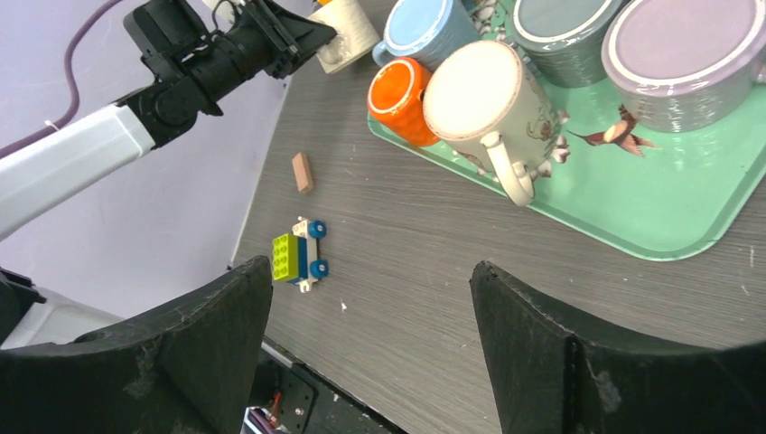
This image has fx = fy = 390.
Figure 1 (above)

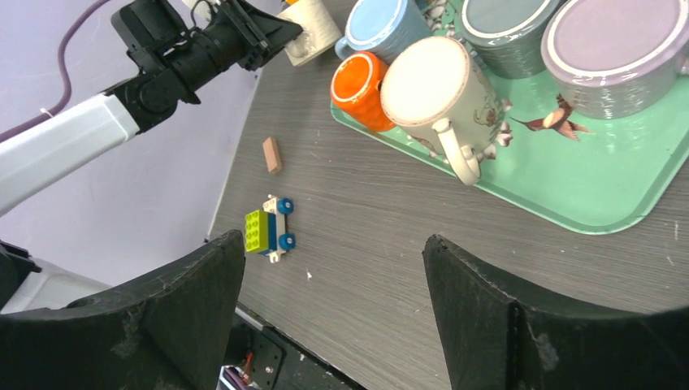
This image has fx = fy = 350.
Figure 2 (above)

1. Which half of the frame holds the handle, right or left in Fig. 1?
Right
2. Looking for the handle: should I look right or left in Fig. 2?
Right
